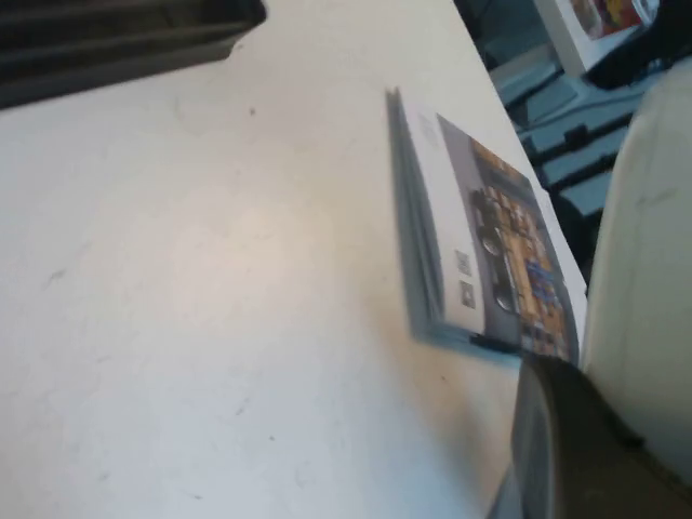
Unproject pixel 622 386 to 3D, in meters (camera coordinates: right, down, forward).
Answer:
(0.041, 0.017, 0.095)

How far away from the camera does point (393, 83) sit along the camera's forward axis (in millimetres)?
528

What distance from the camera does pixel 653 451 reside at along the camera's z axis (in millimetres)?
94

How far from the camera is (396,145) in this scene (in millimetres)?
499

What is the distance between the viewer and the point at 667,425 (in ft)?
0.30

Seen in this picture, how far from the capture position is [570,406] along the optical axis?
9.3 centimetres

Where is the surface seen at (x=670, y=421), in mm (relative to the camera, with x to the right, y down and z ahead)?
(45, 21, 90)

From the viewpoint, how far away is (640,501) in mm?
69

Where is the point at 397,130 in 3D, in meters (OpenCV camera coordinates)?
(0.045, -0.107, 0.507)

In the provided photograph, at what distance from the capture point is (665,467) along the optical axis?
0.296 ft

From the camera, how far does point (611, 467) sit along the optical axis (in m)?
0.08

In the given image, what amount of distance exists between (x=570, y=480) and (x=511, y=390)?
444mm

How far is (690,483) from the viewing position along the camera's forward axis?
0.09 m
